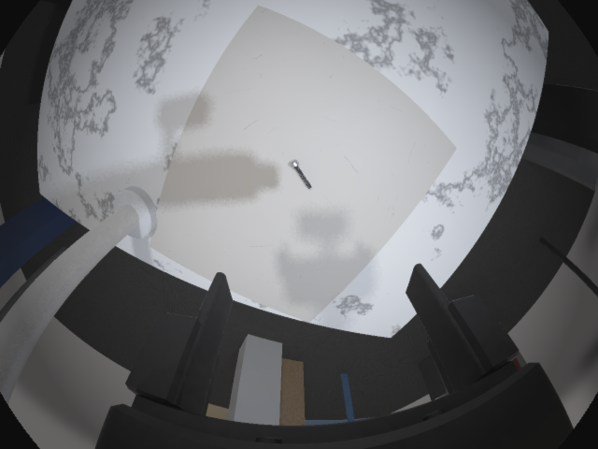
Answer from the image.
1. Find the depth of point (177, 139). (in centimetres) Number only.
24.8
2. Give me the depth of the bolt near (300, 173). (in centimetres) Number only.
26.6
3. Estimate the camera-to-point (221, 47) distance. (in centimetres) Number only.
19.4
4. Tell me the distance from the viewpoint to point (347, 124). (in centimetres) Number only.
24.5
